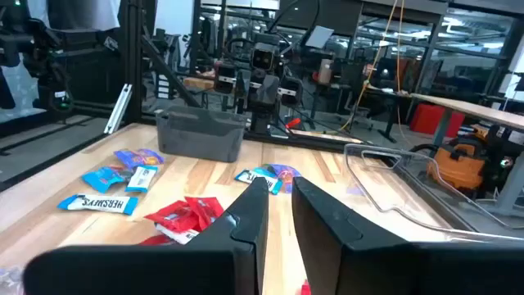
Right now, the blue packet near <101, 179> is 42.0 centimeters from the gripper tips.
